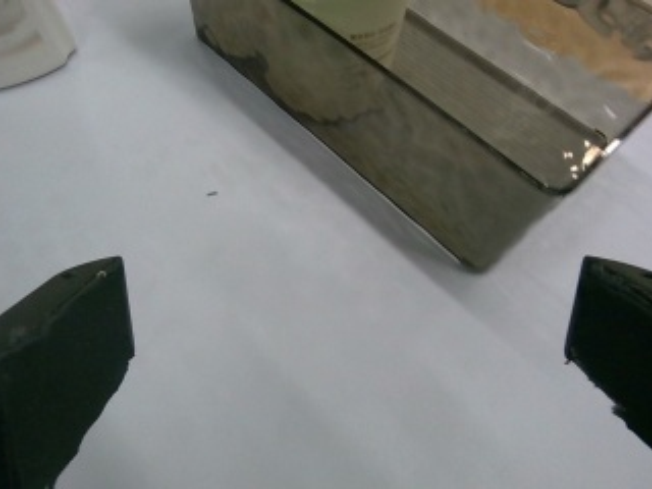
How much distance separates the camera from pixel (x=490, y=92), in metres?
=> 0.308 metres
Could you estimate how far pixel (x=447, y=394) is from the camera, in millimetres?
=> 207 millimetres
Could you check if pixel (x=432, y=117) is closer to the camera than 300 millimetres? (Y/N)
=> Y
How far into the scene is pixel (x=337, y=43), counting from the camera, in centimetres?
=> 20.7 centimetres
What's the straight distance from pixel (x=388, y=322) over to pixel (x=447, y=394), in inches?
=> 1.7 inches
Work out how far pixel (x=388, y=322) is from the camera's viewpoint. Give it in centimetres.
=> 22.1 centimetres
